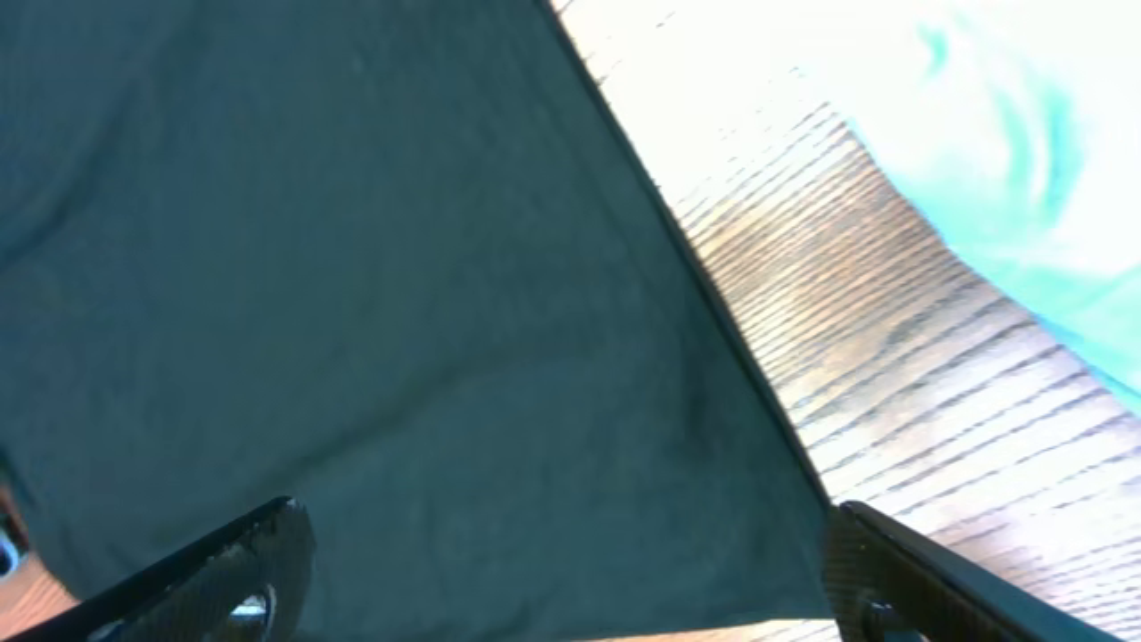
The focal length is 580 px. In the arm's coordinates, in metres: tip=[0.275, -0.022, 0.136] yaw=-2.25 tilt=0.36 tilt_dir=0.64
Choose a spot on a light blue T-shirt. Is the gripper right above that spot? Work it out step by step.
Light blue T-shirt: pixel (1017, 163)
Going straight down, the gripper lands at: (697, 293)
Gap right in the image ≈ 0.085 m
Gap up in the image ≈ 0.053 m
Image right, in the arm's axes = (cos(yaw), sin(yaw)) = (cos(-2.25), sin(-2.25)) = (-0.628, -0.778)
Image up, in the arm's axes = (-sin(yaw), cos(yaw)) = (0.778, -0.628)
Move = gap right × image right + gap up × image up = 0.085 × (-0.628, -0.778) + 0.053 × (0.778, -0.628) = (-0.012, -0.099) m
New position = tip + move = (0.275, -0.022) + (-0.012, -0.099) = (0.263, -0.121) m
Length of the move = √((-0.012)² + (-0.099)²) = 0.100 m
Lined up (within 0.02 m)? 0.100 ≥ 0.02, so no
